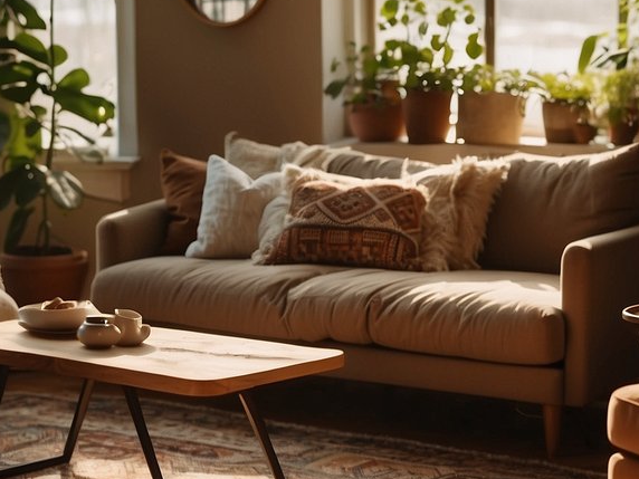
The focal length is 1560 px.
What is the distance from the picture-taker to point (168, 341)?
4261 millimetres

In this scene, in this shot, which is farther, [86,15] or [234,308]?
[86,15]

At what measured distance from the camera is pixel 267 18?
648 cm

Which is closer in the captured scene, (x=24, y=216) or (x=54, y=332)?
(x=54, y=332)

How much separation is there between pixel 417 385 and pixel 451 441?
0.69 ft

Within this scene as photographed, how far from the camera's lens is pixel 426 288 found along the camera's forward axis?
4.88 metres

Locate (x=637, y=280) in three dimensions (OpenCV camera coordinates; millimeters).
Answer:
(985, 129, 4858)

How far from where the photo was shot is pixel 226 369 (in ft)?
12.6

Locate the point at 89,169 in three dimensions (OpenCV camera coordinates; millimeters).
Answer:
(-1003, -307, 6795)

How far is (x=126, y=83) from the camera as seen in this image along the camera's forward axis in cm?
686

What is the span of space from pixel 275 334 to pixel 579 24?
6.26 feet

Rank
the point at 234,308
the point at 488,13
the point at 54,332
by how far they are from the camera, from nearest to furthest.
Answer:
1. the point at 54,332
2. the point at 234,308
3. the point at 488,13

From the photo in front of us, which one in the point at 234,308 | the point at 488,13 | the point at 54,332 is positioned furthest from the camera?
the point at 488,13

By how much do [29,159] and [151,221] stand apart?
3.00 feet

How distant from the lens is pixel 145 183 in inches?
267

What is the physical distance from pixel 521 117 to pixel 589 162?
0.91m

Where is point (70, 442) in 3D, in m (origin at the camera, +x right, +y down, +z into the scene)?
(-0.74, 0.60, 4.59)

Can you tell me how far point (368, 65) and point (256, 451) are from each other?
2.07m

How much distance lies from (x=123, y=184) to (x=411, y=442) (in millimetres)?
2430

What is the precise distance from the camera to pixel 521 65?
20.5 feet

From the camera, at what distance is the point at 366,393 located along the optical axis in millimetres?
5625

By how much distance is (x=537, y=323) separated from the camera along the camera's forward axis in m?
4.57
